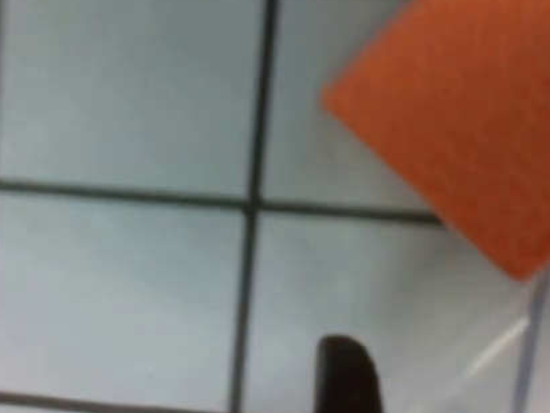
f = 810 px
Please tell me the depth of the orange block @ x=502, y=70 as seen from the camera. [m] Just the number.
0.131
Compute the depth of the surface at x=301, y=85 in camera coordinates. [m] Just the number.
0.138
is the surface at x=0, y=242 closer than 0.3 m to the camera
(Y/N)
Y
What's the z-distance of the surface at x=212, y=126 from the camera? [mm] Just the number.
139
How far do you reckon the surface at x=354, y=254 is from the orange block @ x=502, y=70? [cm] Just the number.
3.9
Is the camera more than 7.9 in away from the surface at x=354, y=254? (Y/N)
N
